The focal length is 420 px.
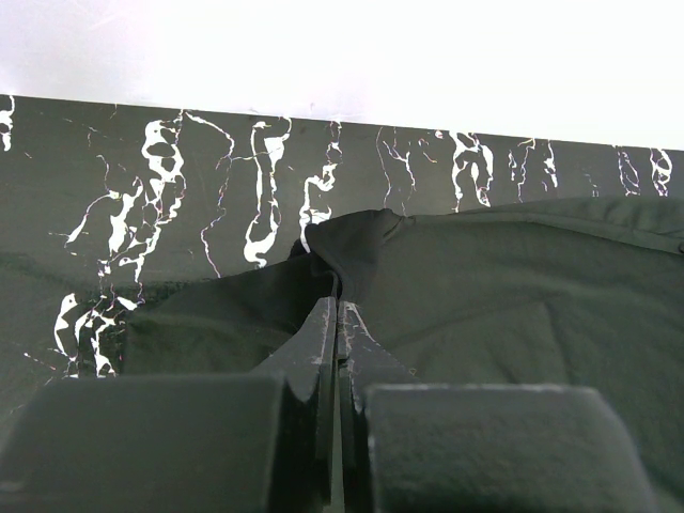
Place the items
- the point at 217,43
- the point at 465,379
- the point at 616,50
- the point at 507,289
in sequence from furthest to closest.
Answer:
the point at 507,289 → the point at 465,379 → the point at 616,50 → the point at 217,43

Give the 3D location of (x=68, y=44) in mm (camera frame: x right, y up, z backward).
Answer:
(-147, 116, -221)

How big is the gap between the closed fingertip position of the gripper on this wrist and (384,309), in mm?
164

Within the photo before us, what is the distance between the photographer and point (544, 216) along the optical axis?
0.358 metres

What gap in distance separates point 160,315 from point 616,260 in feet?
1.263

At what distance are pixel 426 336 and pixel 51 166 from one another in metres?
0.279

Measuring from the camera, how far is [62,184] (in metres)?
0.260

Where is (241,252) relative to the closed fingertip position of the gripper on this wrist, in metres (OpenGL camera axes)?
(-0.067, 0.024, -0.133)

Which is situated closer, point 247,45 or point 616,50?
point 247,45

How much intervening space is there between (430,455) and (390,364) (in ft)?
0.197

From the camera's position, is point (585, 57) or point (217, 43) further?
point (585, 57)

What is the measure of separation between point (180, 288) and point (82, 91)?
0.461 feet

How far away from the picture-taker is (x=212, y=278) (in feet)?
0.898

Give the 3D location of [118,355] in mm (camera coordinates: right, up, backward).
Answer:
(-137, -58, -251)

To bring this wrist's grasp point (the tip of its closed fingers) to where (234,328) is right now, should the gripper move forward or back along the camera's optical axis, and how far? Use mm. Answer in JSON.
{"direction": "forward", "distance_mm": 129}

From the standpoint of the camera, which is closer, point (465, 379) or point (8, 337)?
point (8, 337)

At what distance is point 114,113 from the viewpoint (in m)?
0.277

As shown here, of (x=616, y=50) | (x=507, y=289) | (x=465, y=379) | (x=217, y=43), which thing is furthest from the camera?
(x=507, y=289)

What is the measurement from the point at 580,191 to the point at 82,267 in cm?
39.7

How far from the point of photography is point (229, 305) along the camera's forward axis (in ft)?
0.910

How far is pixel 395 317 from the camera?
0.311m

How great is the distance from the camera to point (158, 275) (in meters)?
0.266

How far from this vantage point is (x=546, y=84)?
289 millimetres

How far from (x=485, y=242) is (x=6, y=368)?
33.7 centimetres

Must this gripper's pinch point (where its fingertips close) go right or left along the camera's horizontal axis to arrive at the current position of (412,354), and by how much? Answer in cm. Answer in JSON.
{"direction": "right", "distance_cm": 5.3}

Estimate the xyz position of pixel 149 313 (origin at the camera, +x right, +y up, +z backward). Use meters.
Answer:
(-0.122, -0.033, -0.260)

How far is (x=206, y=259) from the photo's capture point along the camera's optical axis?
275 millimetres
